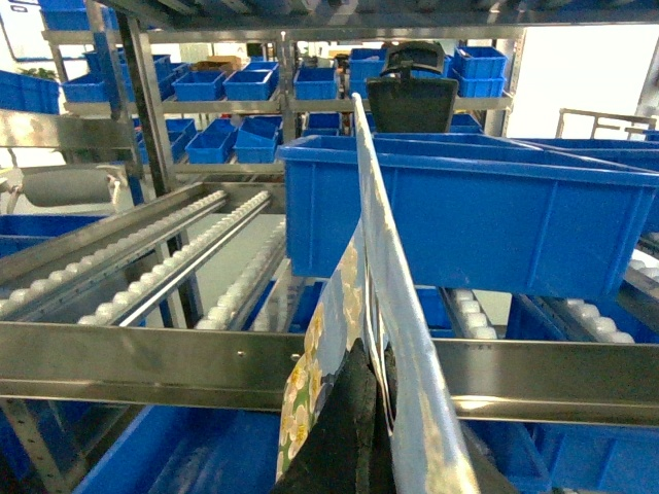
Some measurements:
> What's the front-to-back distance from pixel (x=416, y=364) to pixel (x=102, y=350), relative to the camera in mm?
390 millimeters
> is the camera less than 910 millimeters away from pixel (x=558, y=391)
Write 1 for yes and 0 for no.
1
> Could you figure out which of pixel (x=163, y=462) and pixel (x=331, y=166) is farther away?
pixel (x=163, y=462)
> If I'm looking through this camera, how far away is pixel (x=489, y=280) in mm?
558 millimeters
> I need the actual distance from pixel (x=102, y=350) to pixel (x=558, y=391), not the on-screen one. Answer in mm.
501 millimeters
> please estimate depth for pixel (x=194, y=395)
Answer in mm.
468 millimeters
> Give an estimate of the distance between pixel (x=331, y=166) and pixel (x=163, y=462). Answer in mm.
815 millimeters
